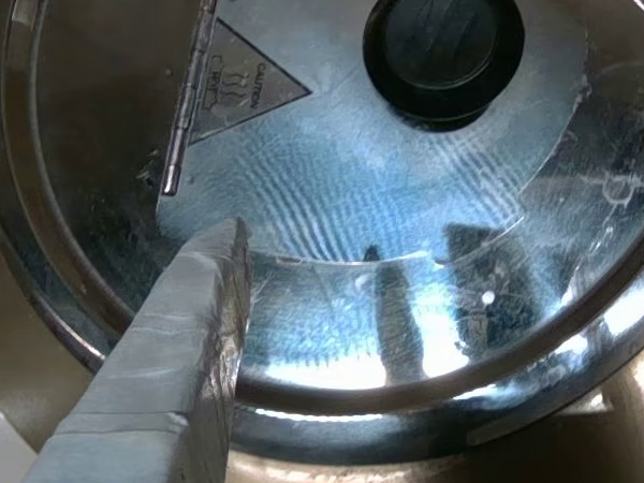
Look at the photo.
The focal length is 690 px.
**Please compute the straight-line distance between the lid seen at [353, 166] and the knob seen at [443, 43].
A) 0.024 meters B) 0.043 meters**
B) 0.043 meters

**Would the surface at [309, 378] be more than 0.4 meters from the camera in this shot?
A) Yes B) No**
B) No

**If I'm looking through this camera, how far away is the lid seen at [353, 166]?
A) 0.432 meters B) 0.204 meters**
B) 0.204 meters

